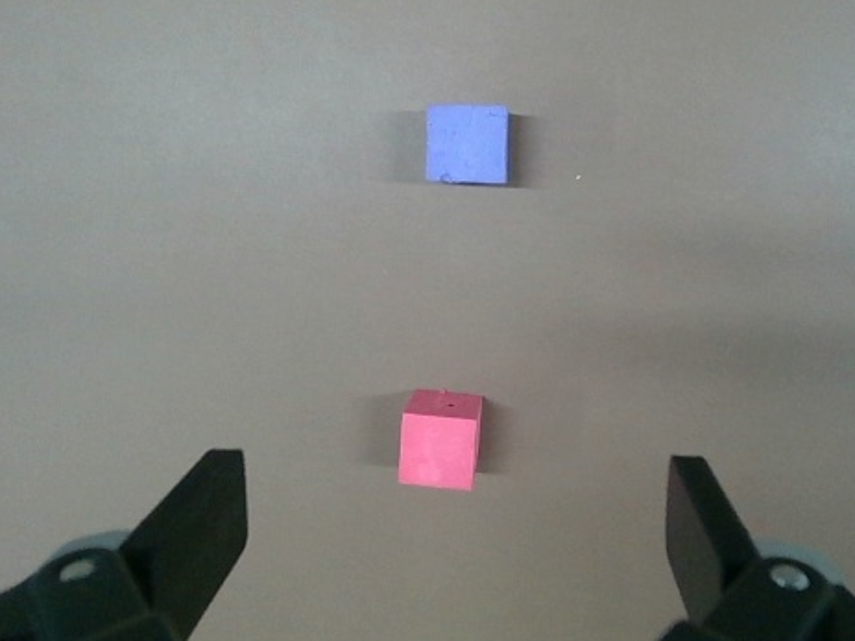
**Question:** Would the pinkish-red cube near (x=440, y=440) remain out ahead of the end effector after it moves 20 cm forward?
**Answer:** Yes.

**Question:** Would the purple-blue cube near (x=468, y=145) remain out ahead of the end effector after it moves 20 cm forward?
**Answer:** Yes.

**Question:** gripper axis vs the purple-blue cube near (x=468, y=145): inside 4 cm?
**Answer:** No.

**Question:** Find the left/right offset of the pinkish-red cube near (x=440, y=440) relative to the tips of the gripper.
**Answer:** 4.0 cm to the left.

